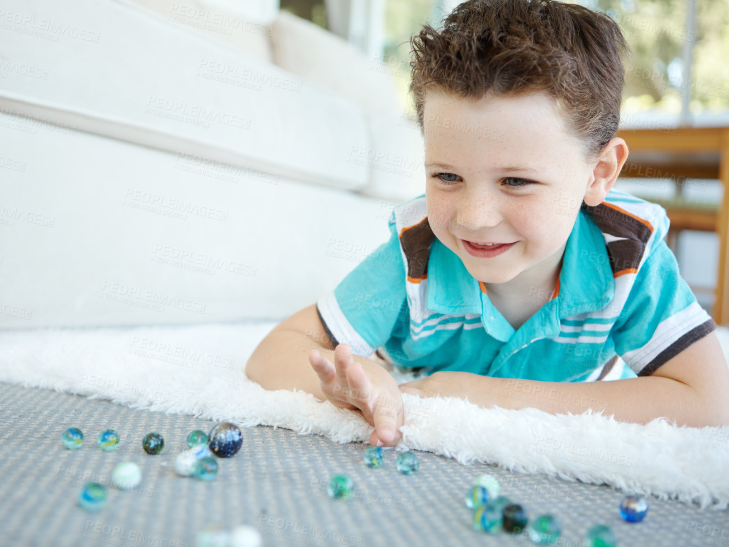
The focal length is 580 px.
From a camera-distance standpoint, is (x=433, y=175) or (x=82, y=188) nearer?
(x=433, y=175)

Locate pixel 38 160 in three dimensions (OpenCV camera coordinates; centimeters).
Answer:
(-55, -19, 98)

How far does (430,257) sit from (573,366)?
11.0 inches

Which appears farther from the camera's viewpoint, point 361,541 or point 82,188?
point 82,188

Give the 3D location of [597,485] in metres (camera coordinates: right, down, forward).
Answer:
(0.22, 0.20, 0.56)

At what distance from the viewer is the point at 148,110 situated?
1109 mm

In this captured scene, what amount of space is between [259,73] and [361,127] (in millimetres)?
384

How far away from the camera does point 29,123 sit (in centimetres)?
97

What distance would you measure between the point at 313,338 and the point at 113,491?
444mm

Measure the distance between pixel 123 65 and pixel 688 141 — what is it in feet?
7.03

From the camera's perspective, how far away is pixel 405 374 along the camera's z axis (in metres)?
1.04

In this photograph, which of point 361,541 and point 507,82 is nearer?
point 361,541

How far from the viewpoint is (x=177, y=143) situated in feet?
3.86

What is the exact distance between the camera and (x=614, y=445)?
599 mm

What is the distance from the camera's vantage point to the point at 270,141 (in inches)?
52.2

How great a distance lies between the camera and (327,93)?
162 centimetres

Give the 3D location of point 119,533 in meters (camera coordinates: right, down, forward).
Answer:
(-0.16, 0.17, 0.38)

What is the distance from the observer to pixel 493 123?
67 cm

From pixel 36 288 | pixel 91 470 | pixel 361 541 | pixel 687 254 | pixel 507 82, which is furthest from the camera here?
pixel 687 254

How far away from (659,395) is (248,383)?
53cm

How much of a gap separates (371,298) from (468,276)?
0.48 feet

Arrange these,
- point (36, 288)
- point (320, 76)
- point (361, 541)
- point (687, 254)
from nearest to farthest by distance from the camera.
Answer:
point (361, 541)
point (36, 288)
point (320, 76)
point (687, 254)

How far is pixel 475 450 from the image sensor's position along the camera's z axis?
0.61m
